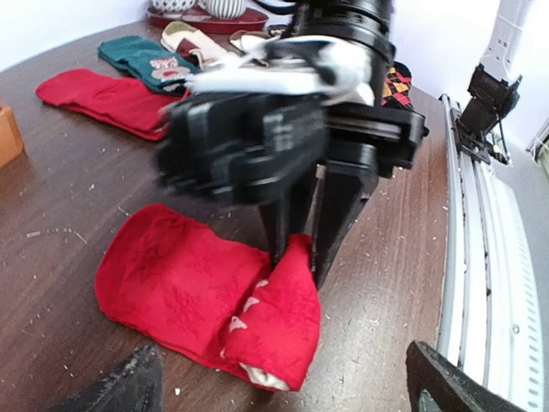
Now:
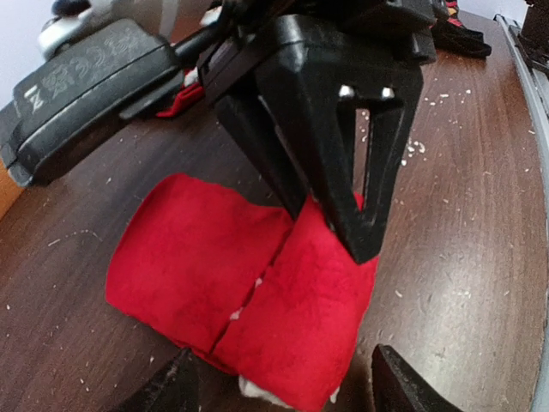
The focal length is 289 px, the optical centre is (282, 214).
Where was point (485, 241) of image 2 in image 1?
[393, 287]
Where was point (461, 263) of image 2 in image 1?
[374, 301]
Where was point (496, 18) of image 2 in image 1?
[441, 98]
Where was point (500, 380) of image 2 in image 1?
[399, 383]
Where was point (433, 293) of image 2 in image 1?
[352, 319]
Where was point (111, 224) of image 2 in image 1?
[95, 229]
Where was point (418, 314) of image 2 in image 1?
[340, 332]
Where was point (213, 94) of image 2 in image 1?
moved
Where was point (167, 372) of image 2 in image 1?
on the gripper
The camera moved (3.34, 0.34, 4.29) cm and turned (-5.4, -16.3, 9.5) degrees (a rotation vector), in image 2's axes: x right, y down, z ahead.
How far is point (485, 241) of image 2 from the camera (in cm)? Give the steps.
Same point in image 1: (393, 287)
Lens distortion: too large to triangulate
Depth ≈ 12.7 cm
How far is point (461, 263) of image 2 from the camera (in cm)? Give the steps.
Same point in image 1: (374, 301)
Lens distortion: too large to triangulate
Depth ≈ 12.2 cm
